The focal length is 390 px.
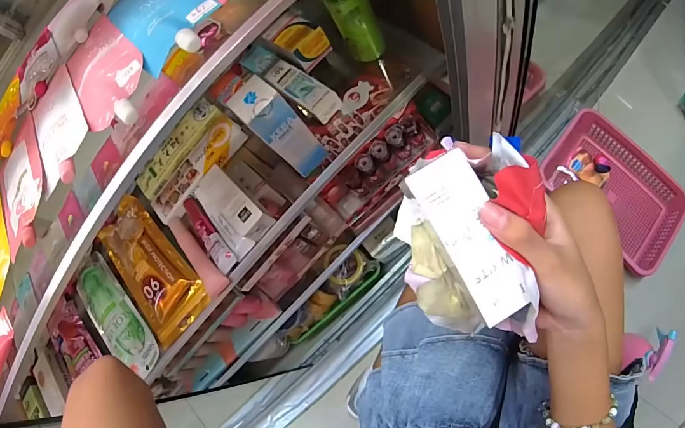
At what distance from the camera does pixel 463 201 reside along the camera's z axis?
0.221 metres

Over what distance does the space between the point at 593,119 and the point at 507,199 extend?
2.223 feet

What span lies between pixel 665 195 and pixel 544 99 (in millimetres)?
342

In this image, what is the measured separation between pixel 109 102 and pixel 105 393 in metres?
0.184

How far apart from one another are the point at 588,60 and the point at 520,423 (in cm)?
83.2

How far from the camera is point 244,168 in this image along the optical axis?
1.584 feet

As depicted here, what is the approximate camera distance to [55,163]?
0.232 m

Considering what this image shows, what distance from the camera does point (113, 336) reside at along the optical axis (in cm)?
41.7

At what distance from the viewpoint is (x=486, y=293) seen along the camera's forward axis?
0.720 feet

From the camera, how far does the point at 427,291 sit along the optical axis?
0.827 feet

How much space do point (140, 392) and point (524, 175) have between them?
264 mm

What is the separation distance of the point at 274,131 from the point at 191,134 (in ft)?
0.595

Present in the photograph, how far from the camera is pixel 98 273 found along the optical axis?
43.8 cm

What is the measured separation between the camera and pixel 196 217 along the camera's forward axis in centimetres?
41.6

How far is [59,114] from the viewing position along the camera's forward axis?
0.809ft

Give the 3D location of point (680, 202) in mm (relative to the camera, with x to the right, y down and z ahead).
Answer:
(688, -58, 576)

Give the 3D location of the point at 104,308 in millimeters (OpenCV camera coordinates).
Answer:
(-303, 111, 421)

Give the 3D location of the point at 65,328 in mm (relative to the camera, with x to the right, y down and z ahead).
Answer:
(-392, 148, 432)
